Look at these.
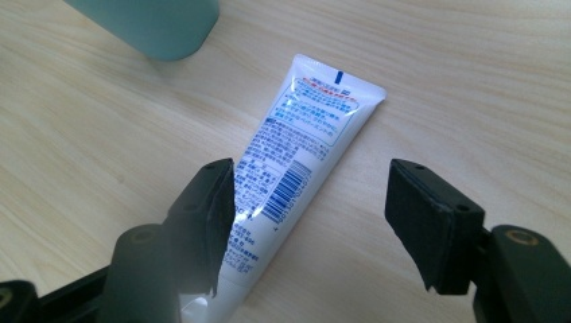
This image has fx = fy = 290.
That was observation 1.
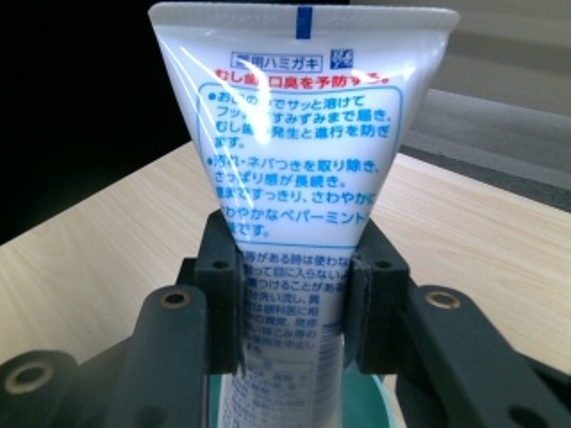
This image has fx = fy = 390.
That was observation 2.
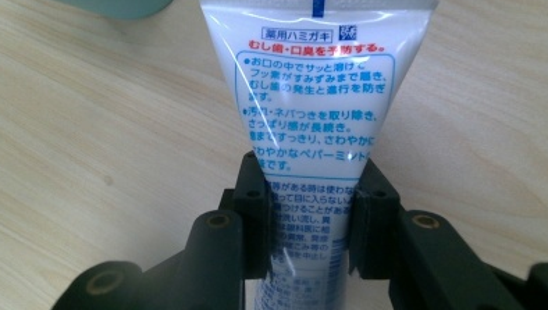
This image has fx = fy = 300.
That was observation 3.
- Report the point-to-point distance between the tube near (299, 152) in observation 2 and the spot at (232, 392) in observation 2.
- It comes to 0.058 metres.
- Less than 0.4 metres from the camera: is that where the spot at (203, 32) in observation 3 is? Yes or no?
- Yes
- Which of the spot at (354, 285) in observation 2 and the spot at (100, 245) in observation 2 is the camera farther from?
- The spot at (100, 245) in observation 2.
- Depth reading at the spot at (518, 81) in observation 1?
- Somewhere near 0.158 metres.
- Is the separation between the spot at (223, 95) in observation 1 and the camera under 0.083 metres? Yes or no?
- No
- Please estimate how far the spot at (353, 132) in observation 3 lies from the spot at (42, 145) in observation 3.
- I get 0.193 metres.
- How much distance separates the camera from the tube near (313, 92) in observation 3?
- Maybe 0.072 metres.
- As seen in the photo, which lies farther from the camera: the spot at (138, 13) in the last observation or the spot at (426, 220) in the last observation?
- The spot at (138, 13) in the last observation, it's more distant.
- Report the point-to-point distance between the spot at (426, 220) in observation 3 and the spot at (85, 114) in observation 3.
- Somewhere around 0.183 metres.
